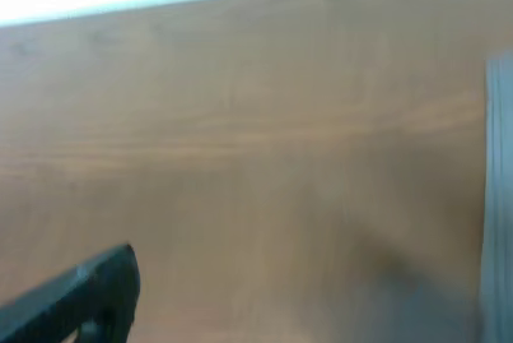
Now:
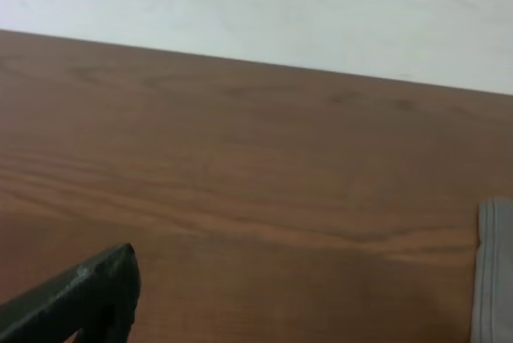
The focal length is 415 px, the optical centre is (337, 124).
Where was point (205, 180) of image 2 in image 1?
[234, 105]
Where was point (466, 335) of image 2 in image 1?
[483, 178]
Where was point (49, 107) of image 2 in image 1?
[81, 77]
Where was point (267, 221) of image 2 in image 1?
[296, 126]
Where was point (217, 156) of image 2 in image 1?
[238, 81]
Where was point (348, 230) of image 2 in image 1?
[367, 116]
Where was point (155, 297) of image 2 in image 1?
[222, 207]
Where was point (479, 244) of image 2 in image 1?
[487, 100]
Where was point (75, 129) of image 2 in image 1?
[110, 90]
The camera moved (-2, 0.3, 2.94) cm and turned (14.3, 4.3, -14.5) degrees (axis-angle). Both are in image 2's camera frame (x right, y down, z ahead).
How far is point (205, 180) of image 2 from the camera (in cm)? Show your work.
Same point in image 1: (234, 105)
Lens distortion: small
With the camera's turn undone = (234, 105) rotated by (-14.3, -4.3, 14.5) degrees = (194, 179)
Disparity in x = 194 - 205 = -11 px
Pixels from centre = 194 - 337 = -143 px
Depth = (focal length * move right - pixels from centre * move ahead) / disparity = (415 * (-2) - (-143) * 2.94) / (-11) = (-830 - (-420.42)) / (-11) = -409.58 / (-11) = 37.2 cm
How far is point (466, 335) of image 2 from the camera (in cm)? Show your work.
Same point in image 1: (483, 178)
Lens distortion: small
With the camera's turn undone = (483, 178) rotated by (-14.3, -4.3, 14.5) degrees = (426, 320)
Disparity in x = 426 - 466 = -40 px
Pixels from centre = 426 - 337 = 89 px
Depth = (focal length * move right - pixels from centre * move ahead) / disparity = (415 * (-2) - 89 * 2.94) / (-40) = (-830 - 261.66) / (-40) = -1091.66 / (-40) = 27.3 cm
